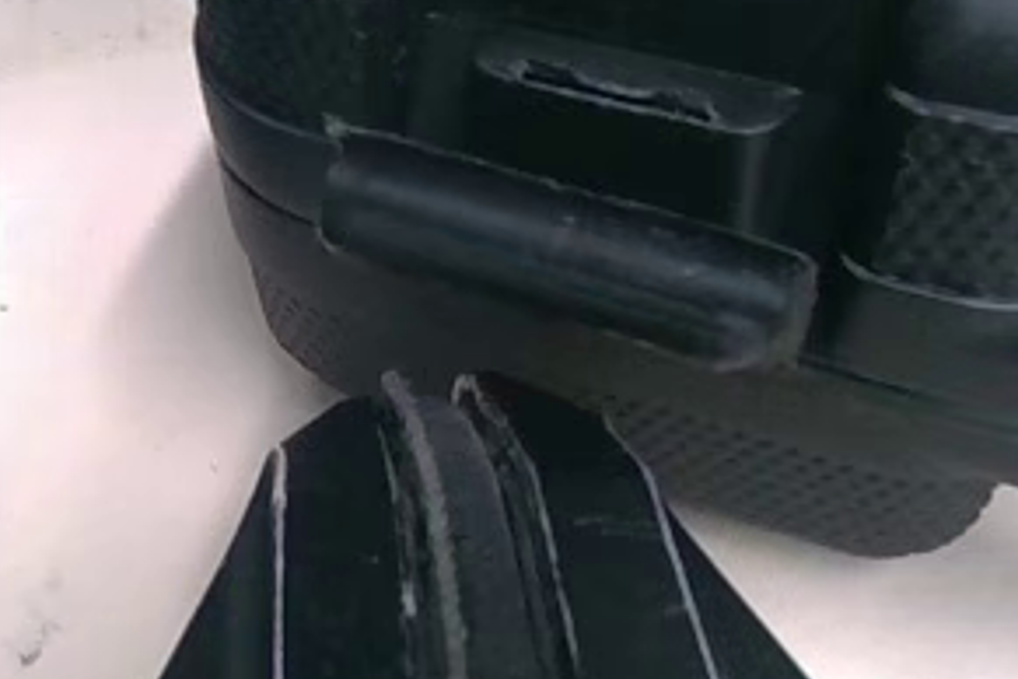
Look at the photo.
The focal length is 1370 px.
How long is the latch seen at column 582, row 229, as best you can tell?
3.3 cm
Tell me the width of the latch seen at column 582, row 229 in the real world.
1.7 cm
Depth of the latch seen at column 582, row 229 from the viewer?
8.6 cm
